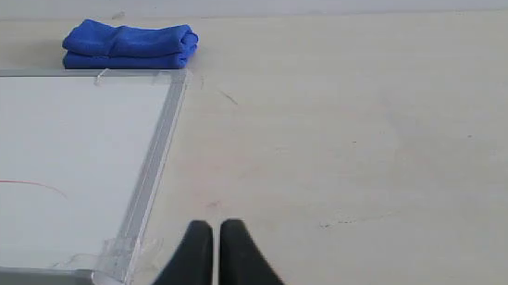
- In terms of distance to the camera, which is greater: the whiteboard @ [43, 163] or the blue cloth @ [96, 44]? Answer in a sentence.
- Comparing how far the whiteboard @ [43, 163] and the blue cloth @ [96, 44] are from the camera, the farther is the blue cloth.
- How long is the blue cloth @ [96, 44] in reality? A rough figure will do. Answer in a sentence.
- The estimate for the length of the blue cloth @ [96, 44] is 6 inches.
